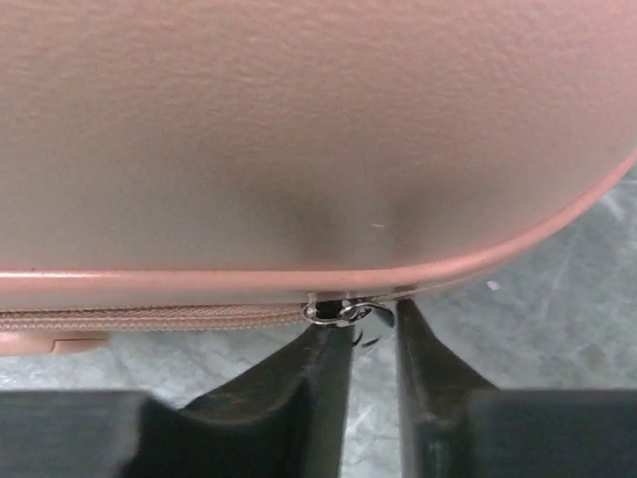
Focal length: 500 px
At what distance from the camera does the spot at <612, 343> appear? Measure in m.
0.225m
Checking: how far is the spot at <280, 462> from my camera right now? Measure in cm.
5.6cm
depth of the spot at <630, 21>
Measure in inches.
2.1in
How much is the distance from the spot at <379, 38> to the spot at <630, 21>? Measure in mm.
29mm
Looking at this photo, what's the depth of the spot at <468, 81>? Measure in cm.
5.9cm
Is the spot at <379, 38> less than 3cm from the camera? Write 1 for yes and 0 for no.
0
